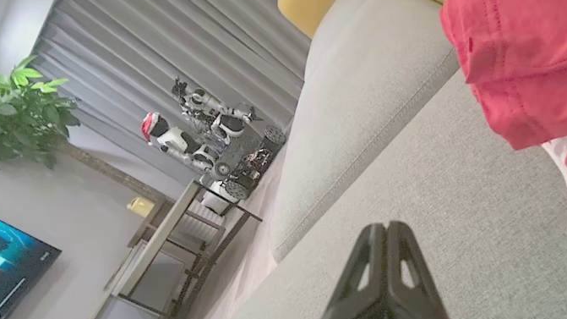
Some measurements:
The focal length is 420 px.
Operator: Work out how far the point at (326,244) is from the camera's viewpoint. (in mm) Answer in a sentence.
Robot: The point at (326,244) appears at a camera distance of 439 mm.
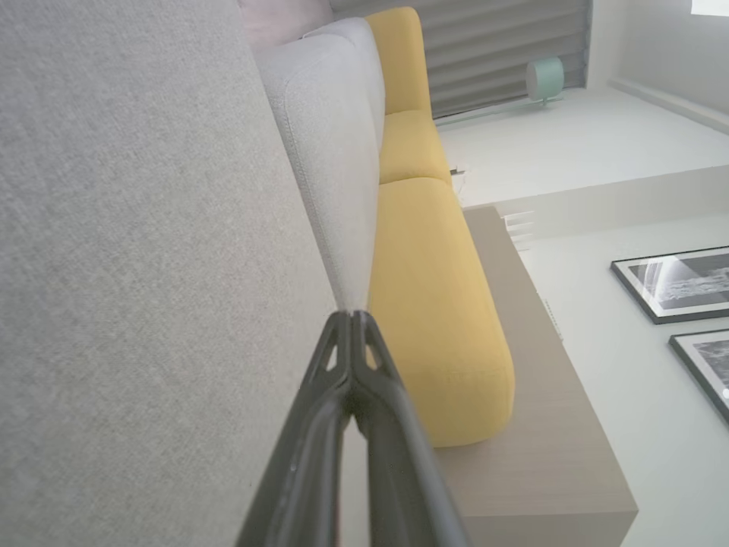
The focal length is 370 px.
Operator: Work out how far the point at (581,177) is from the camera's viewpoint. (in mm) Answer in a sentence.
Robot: The point at (581,177) appears at a camera distance of 2037 mm.
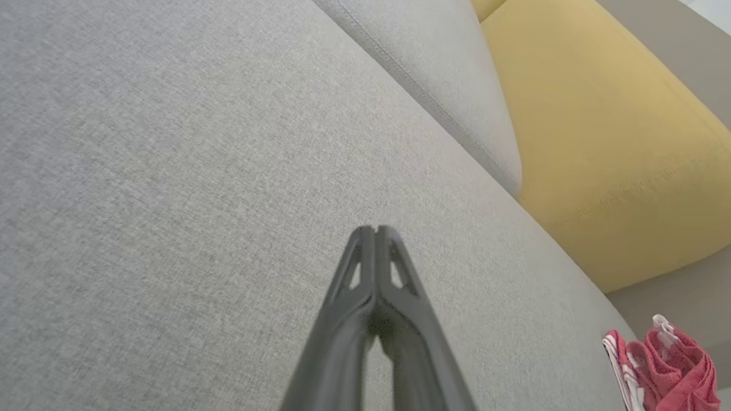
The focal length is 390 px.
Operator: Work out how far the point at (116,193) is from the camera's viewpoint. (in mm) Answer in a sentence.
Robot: The point at (116,193) appears at a camera distance of 162 mm.
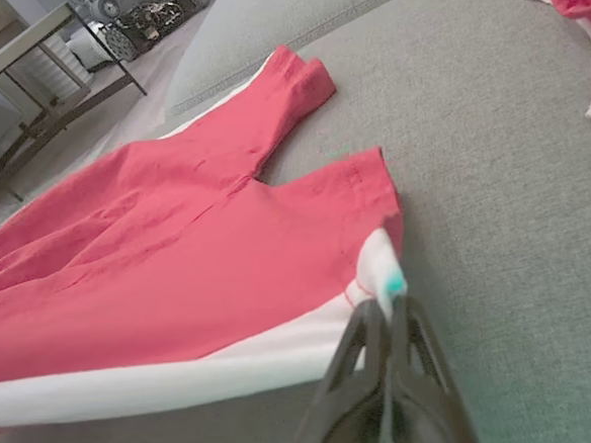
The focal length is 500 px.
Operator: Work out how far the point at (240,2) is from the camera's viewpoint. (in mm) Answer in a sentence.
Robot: The point at (240,2) appears at a camera distance of 845 mm.
